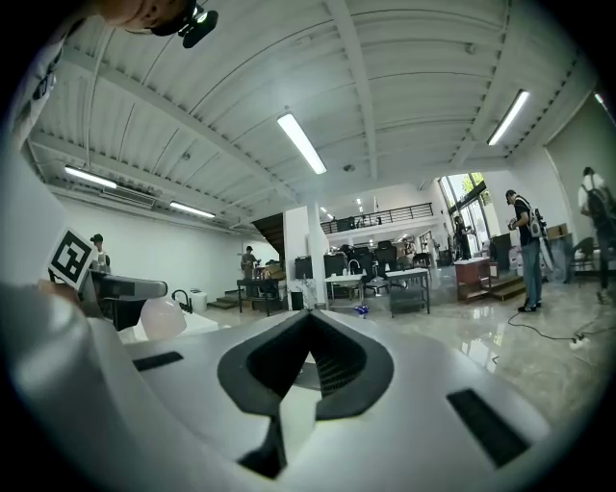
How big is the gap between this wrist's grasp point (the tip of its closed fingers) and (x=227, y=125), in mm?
2412

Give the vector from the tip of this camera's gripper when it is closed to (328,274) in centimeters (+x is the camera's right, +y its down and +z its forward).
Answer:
(43.4, 74.3, 326.5)

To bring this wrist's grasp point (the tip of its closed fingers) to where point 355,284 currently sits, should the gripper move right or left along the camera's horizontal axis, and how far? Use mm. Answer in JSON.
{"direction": "right", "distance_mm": 983}

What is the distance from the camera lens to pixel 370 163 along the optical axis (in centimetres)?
246.6

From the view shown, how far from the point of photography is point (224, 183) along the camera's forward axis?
2798mm

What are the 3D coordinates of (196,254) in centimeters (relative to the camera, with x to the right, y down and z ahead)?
(-384.2, 45.6, 417.9)

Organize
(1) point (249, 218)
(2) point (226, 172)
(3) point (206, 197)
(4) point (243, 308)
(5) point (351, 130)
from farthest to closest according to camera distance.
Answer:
(1) point (249, 218) → (4) point (243, 308) → (3) point (206, 197) → (2) point (226, 172) → (5) point (351, 130)

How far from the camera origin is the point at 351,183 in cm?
326.4

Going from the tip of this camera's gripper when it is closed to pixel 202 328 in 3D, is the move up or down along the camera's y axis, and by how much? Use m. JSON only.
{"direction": "down", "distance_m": 0.764}

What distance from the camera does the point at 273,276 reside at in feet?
12.03

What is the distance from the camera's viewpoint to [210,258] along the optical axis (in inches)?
179.69

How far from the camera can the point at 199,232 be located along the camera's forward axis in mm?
4375

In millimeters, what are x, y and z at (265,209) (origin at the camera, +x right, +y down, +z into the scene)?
(-1330, -932, 4104)

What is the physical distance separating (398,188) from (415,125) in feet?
13.34

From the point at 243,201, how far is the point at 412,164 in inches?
167.29

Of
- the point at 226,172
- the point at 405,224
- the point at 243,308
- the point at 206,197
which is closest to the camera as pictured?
the point at 226,172

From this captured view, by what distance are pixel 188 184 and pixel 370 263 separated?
4.54m

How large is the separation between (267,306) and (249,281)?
2.983 feet

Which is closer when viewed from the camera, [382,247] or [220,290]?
[382,247]

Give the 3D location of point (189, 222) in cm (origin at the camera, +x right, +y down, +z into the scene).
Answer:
(-397.2, -59.9, 393.5)

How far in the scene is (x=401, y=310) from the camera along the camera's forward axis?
2.50 meters

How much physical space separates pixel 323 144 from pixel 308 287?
8.655ft

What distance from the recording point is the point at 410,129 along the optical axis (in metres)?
1.69

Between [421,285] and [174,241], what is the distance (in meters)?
6.68

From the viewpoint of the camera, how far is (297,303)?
2.80 meters

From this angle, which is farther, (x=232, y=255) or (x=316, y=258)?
(x=232, y=255)
